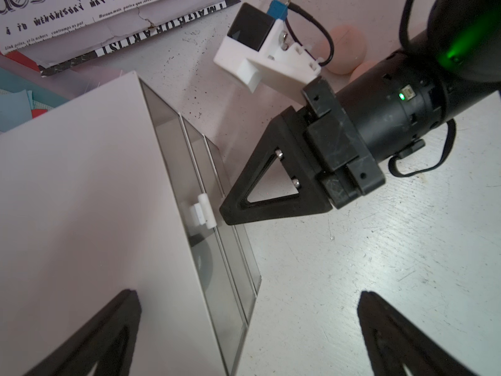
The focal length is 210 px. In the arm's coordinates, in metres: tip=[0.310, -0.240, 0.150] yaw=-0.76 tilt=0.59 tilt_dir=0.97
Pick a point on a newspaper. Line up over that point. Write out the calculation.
Newspaper: pixel (25, 22)
Going straight down, the gripper lands at: (272, 247)
Error right in the image ≈ -0.233 m
Error up in the image ≈ 0.210 m
Image right, in the arm's axes = (cos(yaw), sin(yaw)) = (cos(-0.76), sin(-0.76)) = (0.725, -0.689)
Image up, in the arm's axes = (-sin(yaw), cos(yaw)) = (0.689, 0.725)
Move = error right × image right + error up × image up = -0.233 × (0.725, -0.689) + 0.210 × (0.689, 0.725) = (-0.024, 0.313) m
Target = tip + move = (0.310, -0.240) + (-0.024, 0.313) = (0.286, 0.073) m
Distance to move = √((-0.024)² + 0.313²) = 0.314 m
Lined up already (within 0.02 m)? 0.314 ≥ 0.02, so no
